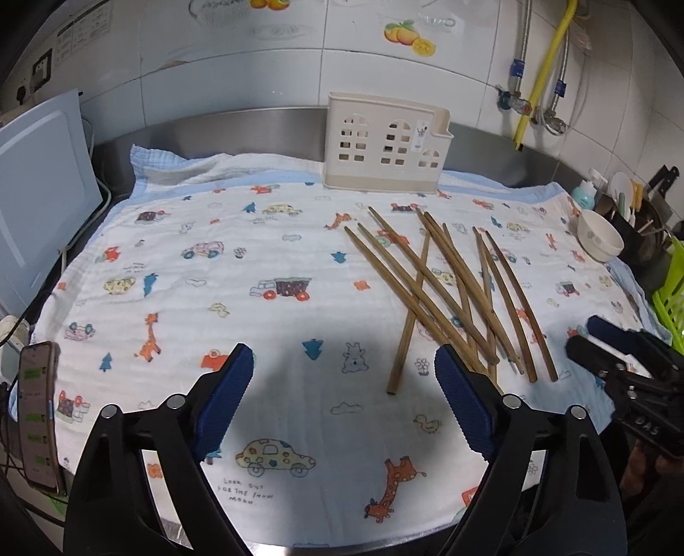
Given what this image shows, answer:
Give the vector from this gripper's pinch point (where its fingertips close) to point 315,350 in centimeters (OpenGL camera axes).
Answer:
(-2.3, -2.3, -6.8)

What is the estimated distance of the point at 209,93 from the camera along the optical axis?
0.325m

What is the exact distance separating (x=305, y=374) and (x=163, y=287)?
171 mm

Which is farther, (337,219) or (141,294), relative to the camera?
(337,219)

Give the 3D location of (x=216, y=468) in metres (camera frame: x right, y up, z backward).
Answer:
(-0.084, -0.126, -0.123)

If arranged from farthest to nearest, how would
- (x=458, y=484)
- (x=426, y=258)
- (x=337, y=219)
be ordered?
(x=337, y=219)
(x=426, y=258)
(x=458, y=484)

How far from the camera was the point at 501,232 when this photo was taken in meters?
0.357

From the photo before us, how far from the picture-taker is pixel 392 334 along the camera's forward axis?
216 millimetres

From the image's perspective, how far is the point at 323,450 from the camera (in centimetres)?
14.5

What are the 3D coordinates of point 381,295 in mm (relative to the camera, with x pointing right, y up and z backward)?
(34, -18, -245)

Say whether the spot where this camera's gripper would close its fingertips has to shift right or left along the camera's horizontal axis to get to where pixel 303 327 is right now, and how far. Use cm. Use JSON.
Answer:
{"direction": "left", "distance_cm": 3.3}

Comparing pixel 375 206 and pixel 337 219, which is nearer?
pixel 337 219

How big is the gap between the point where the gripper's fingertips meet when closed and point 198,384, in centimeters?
7.4

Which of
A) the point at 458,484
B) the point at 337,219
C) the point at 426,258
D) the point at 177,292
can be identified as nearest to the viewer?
the point at 458,484

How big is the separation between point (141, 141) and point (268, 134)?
0.252m

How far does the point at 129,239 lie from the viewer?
0.880 feet

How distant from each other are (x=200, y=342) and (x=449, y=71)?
56.9 cm

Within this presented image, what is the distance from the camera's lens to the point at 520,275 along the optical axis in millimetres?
290

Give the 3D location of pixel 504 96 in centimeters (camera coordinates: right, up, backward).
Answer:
(33.6, 37.9, -37.9)

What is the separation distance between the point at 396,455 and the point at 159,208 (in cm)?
42.4

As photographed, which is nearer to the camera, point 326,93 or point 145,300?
point 145,300

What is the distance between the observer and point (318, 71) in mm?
342

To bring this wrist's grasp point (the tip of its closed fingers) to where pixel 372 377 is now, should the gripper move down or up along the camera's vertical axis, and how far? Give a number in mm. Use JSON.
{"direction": "down", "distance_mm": 41}

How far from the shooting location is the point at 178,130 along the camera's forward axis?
33.8cm

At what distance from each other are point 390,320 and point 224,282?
16.0cm

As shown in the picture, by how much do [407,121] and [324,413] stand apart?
0.357 meters

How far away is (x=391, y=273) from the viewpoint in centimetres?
26.1
